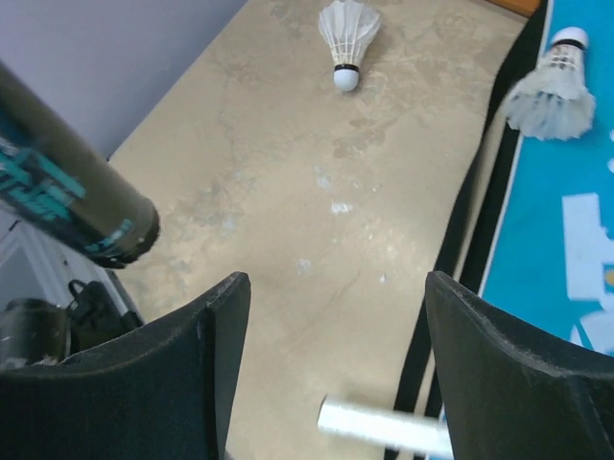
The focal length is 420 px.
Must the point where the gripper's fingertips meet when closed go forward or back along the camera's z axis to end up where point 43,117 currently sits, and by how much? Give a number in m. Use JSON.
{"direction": "forward", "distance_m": 0.107}

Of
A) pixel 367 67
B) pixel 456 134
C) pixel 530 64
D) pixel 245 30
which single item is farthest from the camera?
pixel 245 30

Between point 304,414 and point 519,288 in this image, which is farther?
point 304,414

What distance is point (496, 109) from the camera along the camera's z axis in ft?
1.186

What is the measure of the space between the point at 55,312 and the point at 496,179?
1.355ft

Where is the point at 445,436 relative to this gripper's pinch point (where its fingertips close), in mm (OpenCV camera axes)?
(91, 135, 147)

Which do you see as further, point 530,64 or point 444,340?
point 530,64

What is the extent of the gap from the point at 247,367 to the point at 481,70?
1.237ft

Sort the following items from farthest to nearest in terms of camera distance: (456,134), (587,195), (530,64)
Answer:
(456,134) > (530,64) > (587,195)

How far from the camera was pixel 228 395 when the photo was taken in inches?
4.79

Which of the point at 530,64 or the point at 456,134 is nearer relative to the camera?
the point at 530,64

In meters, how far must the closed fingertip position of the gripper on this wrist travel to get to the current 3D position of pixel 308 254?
0.278

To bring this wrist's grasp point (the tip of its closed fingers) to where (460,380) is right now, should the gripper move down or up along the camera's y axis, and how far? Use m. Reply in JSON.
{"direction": "down", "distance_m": 0.021}

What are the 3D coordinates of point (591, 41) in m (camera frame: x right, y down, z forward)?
(0.230, -0.153, 0.319)

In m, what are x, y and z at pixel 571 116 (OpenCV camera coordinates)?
(0.207, -0.089, 0.309)

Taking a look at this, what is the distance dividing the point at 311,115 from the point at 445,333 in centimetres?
39.4

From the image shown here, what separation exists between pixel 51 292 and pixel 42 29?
321 millimetres

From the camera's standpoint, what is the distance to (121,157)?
599 mm

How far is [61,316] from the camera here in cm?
40.0

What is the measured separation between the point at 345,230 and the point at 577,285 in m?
0.208

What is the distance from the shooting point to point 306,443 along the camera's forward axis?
374mm

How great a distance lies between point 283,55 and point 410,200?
26.0 cm

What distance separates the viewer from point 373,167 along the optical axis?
0.422m

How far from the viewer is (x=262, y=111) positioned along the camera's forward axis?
20.01 inches

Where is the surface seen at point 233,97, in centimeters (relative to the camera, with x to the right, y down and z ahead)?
(-9.1, -16.7, 53.6)

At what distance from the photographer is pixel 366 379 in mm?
366

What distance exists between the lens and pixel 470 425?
0.094 meters
